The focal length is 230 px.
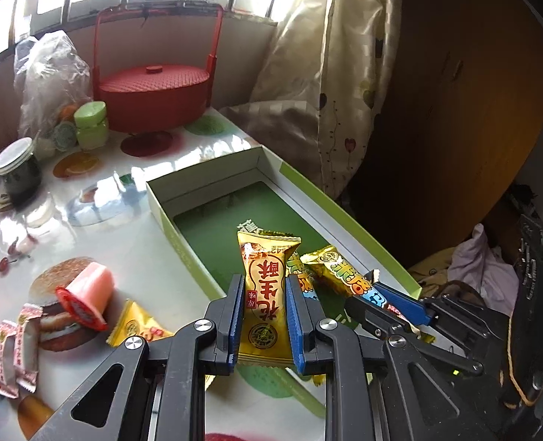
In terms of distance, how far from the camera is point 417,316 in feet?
0.433

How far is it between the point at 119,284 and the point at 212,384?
4.30 inches

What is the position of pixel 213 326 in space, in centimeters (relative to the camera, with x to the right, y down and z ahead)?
(-2.1, 3.9, 7.6)

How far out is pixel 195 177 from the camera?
22.6 centimetres

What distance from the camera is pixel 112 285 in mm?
141

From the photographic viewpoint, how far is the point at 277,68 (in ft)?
1.805

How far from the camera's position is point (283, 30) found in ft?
1.611

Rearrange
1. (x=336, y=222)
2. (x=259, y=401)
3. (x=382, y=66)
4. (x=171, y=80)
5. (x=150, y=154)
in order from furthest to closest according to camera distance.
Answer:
(x=382, y=66) → (x=171, y=80) → (x=150, y=154) → (x=336, y=222) → (x=259, y=401)

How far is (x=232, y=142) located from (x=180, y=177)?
14.7 centimetres

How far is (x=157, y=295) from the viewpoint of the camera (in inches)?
6.23

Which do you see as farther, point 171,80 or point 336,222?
point 171,80

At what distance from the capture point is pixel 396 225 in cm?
85.3

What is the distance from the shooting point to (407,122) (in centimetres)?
63.2

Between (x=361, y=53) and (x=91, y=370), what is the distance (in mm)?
731

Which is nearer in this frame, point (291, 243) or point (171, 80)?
point (291, 243)

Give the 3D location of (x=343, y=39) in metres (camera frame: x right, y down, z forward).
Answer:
(0.192, -0.466, 0.429)

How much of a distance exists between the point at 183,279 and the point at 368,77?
0.605 m

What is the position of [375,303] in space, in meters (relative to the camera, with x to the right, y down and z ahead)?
(0.076, 0.060, 0.146)

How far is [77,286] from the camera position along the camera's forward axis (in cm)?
10.9

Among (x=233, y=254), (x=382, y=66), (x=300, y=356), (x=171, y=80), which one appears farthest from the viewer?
(x=382, y=66)

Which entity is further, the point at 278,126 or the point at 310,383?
the point at 278,126

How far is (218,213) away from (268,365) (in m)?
0.160
